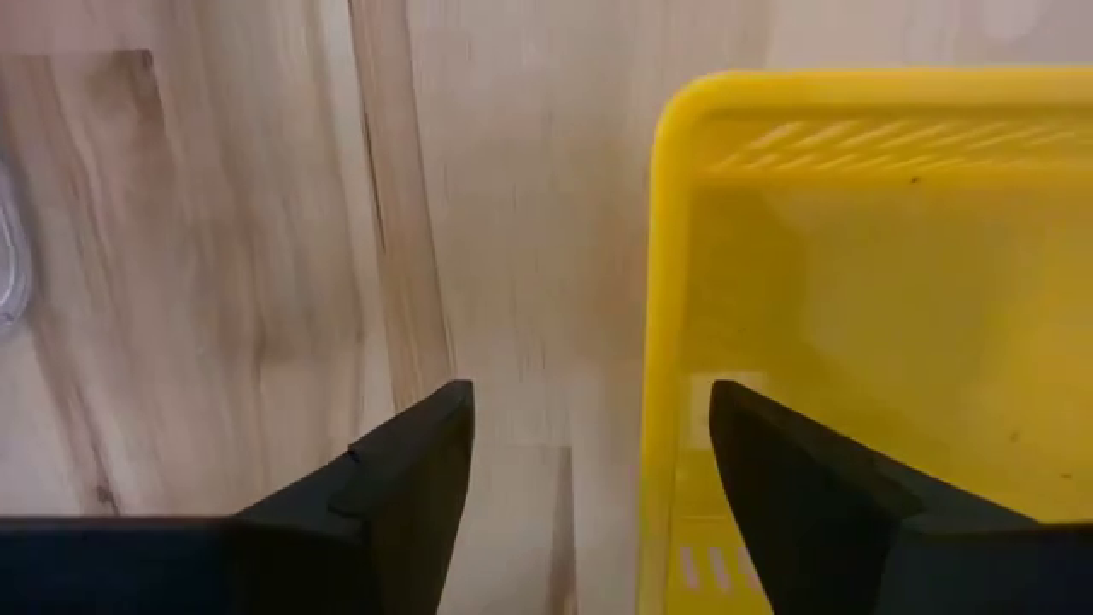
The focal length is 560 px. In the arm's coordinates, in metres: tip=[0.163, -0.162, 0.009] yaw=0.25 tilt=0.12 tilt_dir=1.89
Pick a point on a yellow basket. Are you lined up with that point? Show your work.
Yellow basket: pixel (871, 241)
Where the gripper would land: (591, 355)
Gap right in the picture: about 0.067 m
Gap up in the picture: about 0.030 m
Picture right, in the arm's axes = (cos(yaw), sin(yaw)) = (cos(0.25), sin(0.25)) = (0.969, 0.247)
Picture up, in the arm's axes = (-sin(yaw), cos(yaw)) = (-0.247, 0.969)
Move = gap right * picture right + gap up * picture up = 0.067 * (0.969, 0.247) + 0.030 * (-0.247, 0.969) = (0.058, 0.046) m
Target = tip + move = (0.163, -0.162) + (0.058, 0.046) = (0.221, -0.116) m
Length of the move = sqrt(0.058^2 + 0.046^2) = 0.074 m
Lined up (within 0.02 m)? 0.074 >= 0.02, so no
